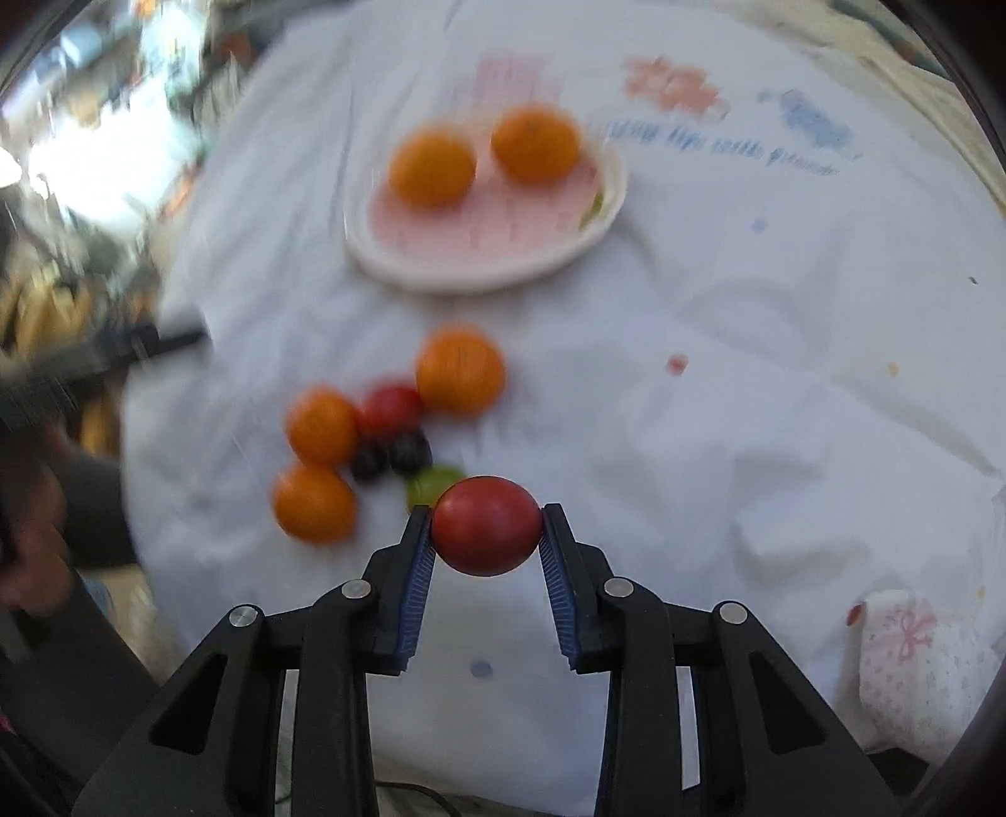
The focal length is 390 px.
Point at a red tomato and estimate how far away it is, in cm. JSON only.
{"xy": [486, 533], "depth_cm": 10.3}
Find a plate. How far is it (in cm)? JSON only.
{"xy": [485, 271], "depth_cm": 20.1}
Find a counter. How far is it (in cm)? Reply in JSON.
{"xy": [724, 440], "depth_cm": 15.8}
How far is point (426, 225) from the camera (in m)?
0.251
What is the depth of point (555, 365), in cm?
19.5
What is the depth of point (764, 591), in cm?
13.0
